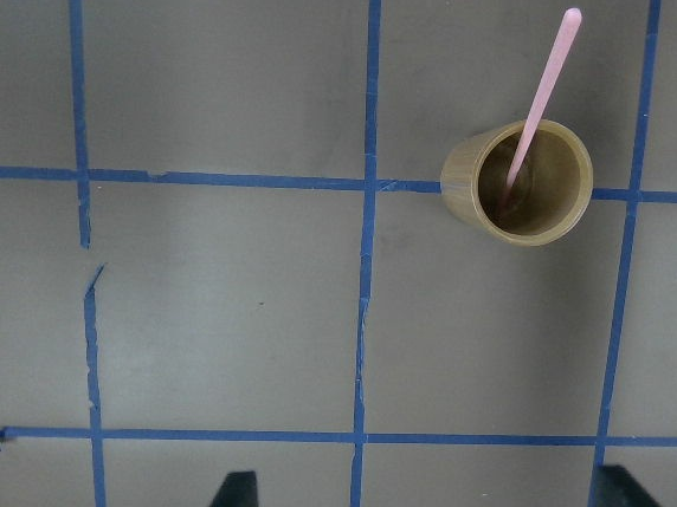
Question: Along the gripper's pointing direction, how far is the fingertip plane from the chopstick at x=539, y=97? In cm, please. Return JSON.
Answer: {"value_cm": 18.0}

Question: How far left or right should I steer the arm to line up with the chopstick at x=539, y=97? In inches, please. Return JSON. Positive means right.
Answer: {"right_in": 3.2}

